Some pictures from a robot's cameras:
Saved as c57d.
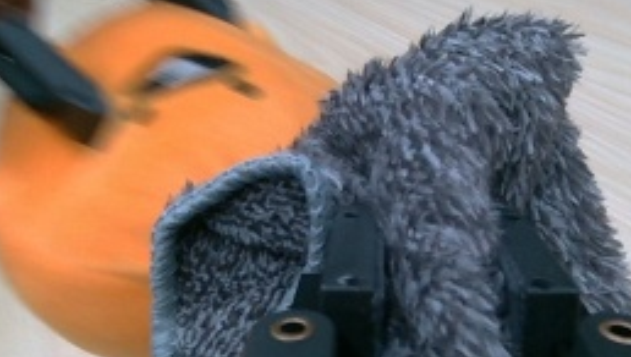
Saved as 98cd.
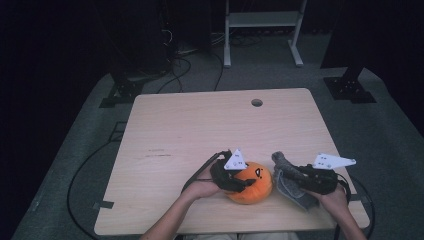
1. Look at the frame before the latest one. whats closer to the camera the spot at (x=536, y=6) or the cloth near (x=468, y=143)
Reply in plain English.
The spot at (x=536, y=6) and the cloth near (x=468, y=143) differ in depth, and the closer of them is the cloth near (x=468, y=143).
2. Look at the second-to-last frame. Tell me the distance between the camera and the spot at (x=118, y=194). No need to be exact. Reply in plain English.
The z-distance from the camera to the spot at (x=118, y=194) is 14 cm.
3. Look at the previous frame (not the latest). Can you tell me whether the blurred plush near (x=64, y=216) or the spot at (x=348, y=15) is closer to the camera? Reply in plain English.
Out of the blurred plush near (x=64, y=216) and the spot at (x=348, y=15), closest to the camera is the blurred plush near (x=64, y=216).
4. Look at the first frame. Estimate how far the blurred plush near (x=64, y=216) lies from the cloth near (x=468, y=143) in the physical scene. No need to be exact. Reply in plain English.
The blurred plush near (x=64, y=216) lies at a distance from the cloth near (x=468, y=143) of about 10 cm.
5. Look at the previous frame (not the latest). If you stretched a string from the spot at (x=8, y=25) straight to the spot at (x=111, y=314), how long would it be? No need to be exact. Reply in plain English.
From the spot at (x=8, y=25) to the spot at (x=111, y=314) it is 8 cm.
